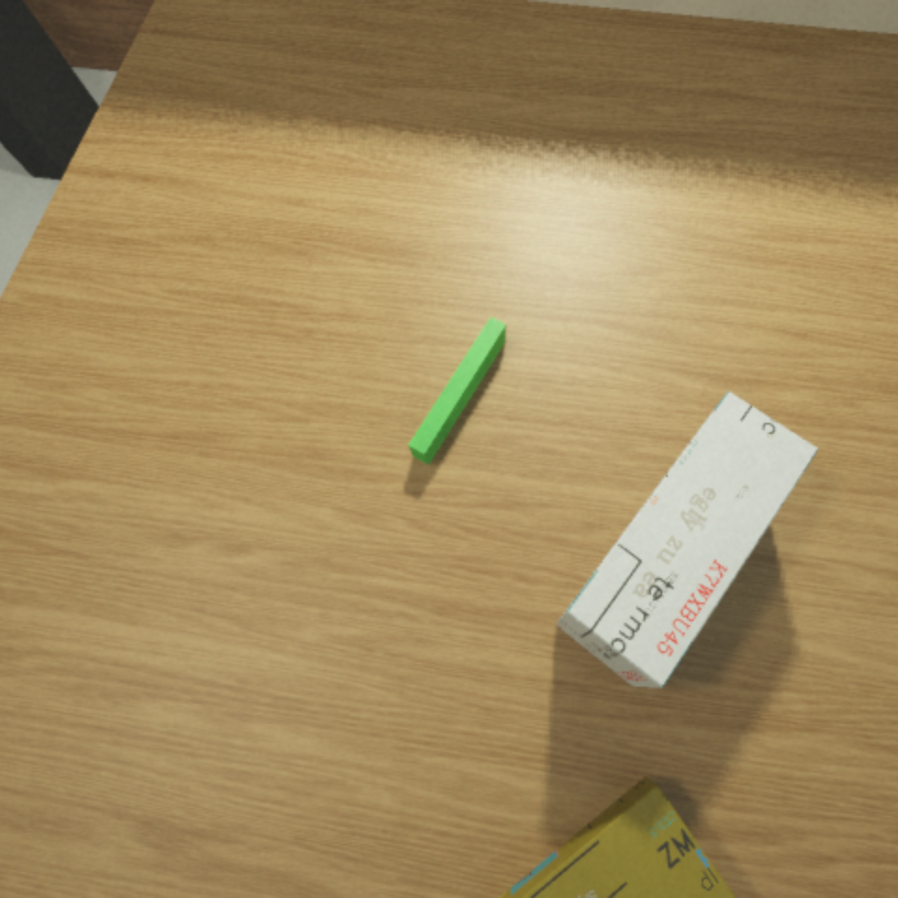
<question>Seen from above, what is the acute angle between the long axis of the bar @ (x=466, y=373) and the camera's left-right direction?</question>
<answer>Approximately 60°</answer>
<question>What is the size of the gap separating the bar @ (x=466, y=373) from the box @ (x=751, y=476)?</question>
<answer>Approximately 124 mm</answer>
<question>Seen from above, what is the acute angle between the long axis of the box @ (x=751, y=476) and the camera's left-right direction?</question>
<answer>Approximately 50°</answer>
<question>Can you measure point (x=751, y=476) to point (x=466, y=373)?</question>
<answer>Approximately 183 mm</answer>
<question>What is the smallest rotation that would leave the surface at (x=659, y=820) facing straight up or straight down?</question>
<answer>Approximately 0°</answer>
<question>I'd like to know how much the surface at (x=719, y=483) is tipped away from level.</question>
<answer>Approximately 0°</answer>
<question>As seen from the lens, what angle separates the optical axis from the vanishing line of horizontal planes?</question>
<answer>Approximately 69°</answer>
